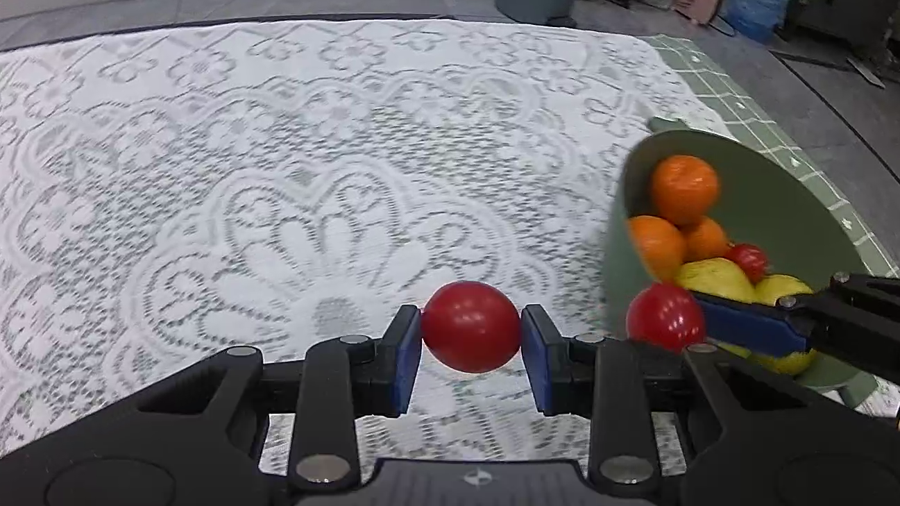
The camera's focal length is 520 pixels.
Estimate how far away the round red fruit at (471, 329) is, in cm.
16.0
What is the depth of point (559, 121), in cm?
44.8
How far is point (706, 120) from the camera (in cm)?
52.5
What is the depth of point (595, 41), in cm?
59.0
